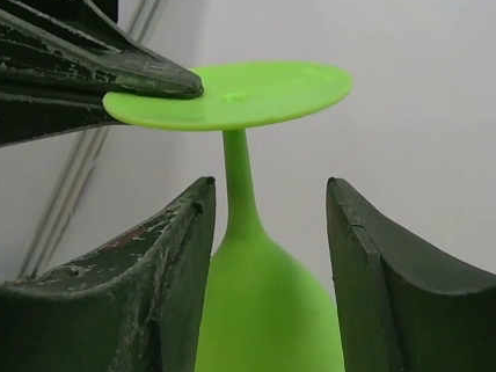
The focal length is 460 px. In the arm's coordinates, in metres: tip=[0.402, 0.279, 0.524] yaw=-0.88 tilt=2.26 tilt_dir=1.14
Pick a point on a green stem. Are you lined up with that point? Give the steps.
Green stem: at (245, 224)
Spot straight below the gripper: (249, 227)
Gap right in the image ≈ -0.001 m
Gap up in the image ≈ 0.003 m
Image right, in the arm's axes = (cos(yaw), sin(yaw)) = (cos(-0.88), sin(-0.88)) = (0.637, -0.771)
Image up, in the arm's axes = (-sin(yaw), cos(yaw)) = (0.771, 0.637)
Move = gap right × image right + gap up × image up = -0.001 × (0.637, -0.771) + 0.003 × (0.771, 0.637) = (0.002, 0.003) m
New position = tip + move = (0.402, 0.279) + (0.002, 0.003) = (0.404, 0.282) m
Length of the move = √(0.002² + 0.003²) = 0.004 m
Lined up (within 0.02 m)? 0.004 < 0.02, so yes
